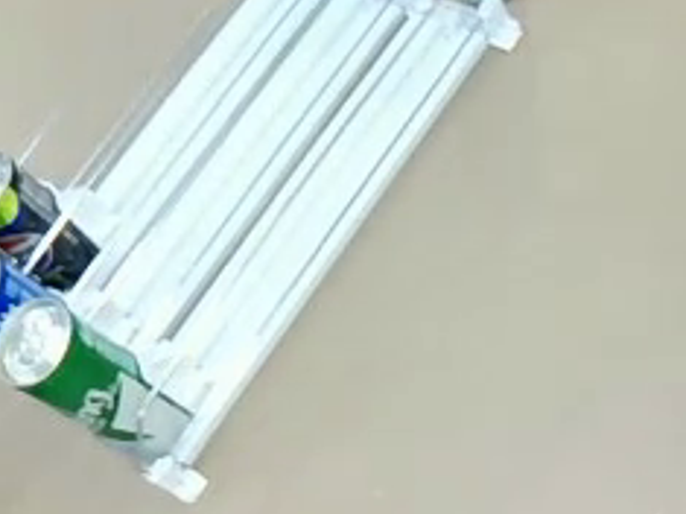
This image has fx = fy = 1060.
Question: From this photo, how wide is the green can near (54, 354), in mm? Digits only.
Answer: 48

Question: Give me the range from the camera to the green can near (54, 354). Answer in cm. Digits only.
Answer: 54.5

